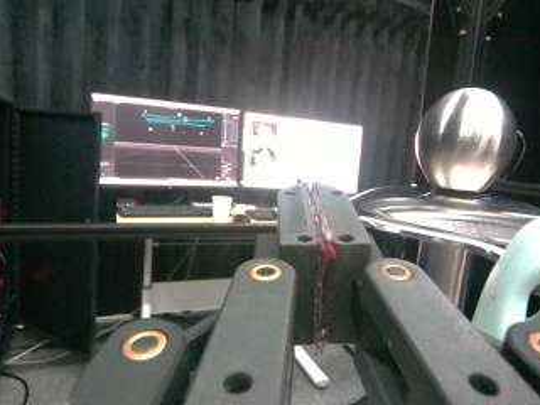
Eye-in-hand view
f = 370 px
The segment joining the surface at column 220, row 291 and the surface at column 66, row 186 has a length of 2.7 feet.
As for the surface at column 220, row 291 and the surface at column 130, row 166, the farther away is the surface at column 220, row 291.
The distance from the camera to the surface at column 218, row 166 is 5.3 feet.
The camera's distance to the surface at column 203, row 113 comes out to 5.1 feet.
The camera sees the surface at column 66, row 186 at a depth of 4.9 feet.
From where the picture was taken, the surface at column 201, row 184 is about 5.2 feet away.
